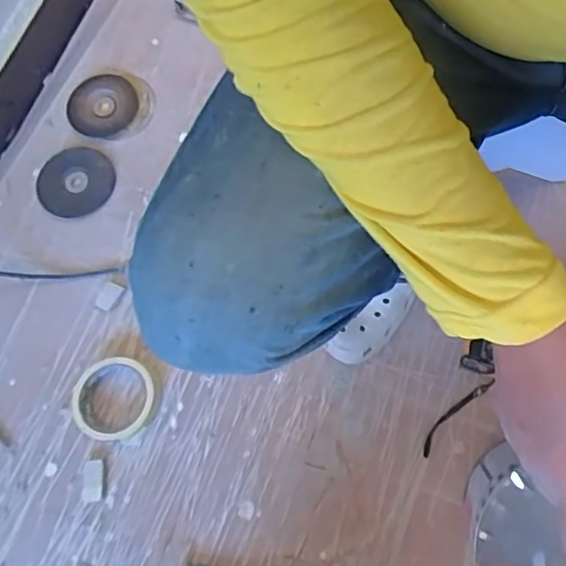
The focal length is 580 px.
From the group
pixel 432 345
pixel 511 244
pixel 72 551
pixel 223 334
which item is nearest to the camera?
pixel 511 244

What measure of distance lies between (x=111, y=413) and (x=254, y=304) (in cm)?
56.1

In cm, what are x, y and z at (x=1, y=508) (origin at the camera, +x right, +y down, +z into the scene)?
(-31.6, 26.0, 84.8)

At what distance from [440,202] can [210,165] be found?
0.135 meters

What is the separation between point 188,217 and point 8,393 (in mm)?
630

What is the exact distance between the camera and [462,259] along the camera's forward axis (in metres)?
0.271

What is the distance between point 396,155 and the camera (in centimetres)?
27.4

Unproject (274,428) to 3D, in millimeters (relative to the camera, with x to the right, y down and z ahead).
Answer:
(1, 174, 779)

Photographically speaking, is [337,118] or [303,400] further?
[303,400]

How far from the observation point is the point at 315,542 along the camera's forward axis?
2.443 ft

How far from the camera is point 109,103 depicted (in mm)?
892

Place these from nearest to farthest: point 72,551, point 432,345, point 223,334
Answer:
point 223,334 < point 432,345 < point 72,551

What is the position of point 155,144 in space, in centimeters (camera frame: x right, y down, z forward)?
(-17.0, -20.8, 90.0)

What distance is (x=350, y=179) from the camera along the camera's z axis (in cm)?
29.8

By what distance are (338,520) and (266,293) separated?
514 millimetres

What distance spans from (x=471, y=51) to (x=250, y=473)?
58.3 centimetres

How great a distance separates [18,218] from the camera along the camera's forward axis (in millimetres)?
906

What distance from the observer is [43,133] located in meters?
0.924

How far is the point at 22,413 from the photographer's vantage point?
85.4cm

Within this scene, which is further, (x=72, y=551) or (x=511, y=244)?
(x=72, y=551)

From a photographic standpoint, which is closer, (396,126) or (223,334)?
(396,126)

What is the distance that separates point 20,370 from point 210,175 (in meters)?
0.621

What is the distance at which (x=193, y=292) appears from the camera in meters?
0.319
